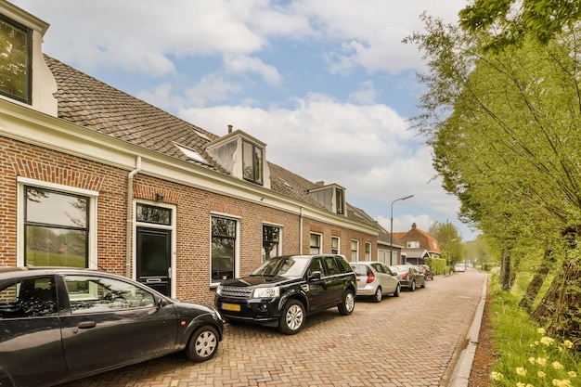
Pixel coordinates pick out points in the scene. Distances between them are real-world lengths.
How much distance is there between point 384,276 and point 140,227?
31.6ft

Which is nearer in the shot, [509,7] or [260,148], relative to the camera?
[509,7]

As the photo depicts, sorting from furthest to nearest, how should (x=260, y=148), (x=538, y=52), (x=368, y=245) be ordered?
(x=368, y=245)
(x=260, y=148)
(x=538, y=52)

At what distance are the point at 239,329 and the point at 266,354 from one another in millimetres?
1847

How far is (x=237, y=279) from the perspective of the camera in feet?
25.9

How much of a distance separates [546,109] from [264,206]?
359 inches

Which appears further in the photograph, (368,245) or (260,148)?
(368,245)

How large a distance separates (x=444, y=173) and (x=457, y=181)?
3.63 metres

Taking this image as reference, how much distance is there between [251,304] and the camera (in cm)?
687

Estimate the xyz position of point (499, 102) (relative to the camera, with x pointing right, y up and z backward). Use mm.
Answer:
(3645, 1584, -5688)

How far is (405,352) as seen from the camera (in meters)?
6.10

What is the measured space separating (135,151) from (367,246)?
1868cm

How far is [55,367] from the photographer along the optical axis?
3.74m

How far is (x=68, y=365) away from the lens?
385 cm

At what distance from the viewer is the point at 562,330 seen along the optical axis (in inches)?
231

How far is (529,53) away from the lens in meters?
5.25

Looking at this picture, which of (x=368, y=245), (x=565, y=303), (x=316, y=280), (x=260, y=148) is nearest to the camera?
(x=565, y=303)

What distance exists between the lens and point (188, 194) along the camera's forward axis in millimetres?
9258

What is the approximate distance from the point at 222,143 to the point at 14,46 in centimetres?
636

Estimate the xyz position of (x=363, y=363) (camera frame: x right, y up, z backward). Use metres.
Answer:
(1.22, -2.84, -5.45)

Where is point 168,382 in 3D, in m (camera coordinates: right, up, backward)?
(-1.70, -2.64, -4.55)

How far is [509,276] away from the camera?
16.4 m

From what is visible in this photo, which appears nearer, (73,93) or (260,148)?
(73,93)
